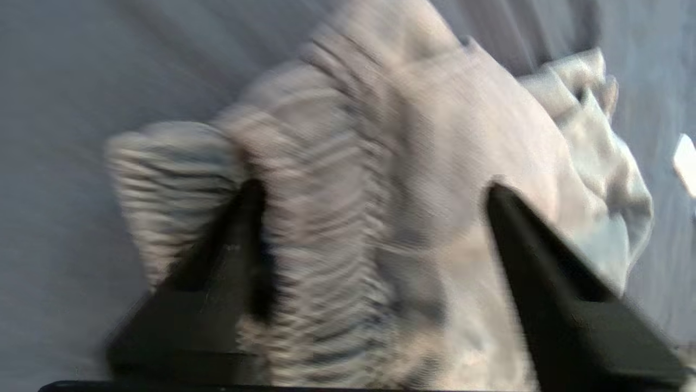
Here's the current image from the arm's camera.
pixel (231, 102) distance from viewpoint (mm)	144
